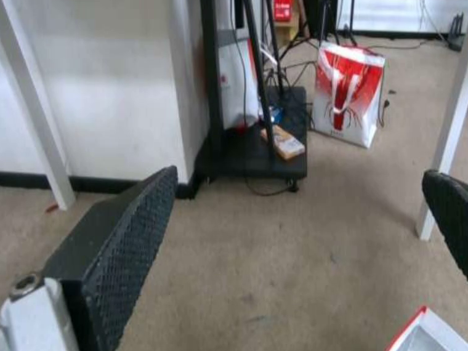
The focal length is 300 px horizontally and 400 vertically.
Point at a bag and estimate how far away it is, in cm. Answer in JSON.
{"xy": [349, 77], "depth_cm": 127.5}
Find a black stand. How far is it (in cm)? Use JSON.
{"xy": [236, 153], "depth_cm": 115.3}
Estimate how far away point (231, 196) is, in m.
1.09
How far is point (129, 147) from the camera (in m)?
1.02
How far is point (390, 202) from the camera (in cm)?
108.1
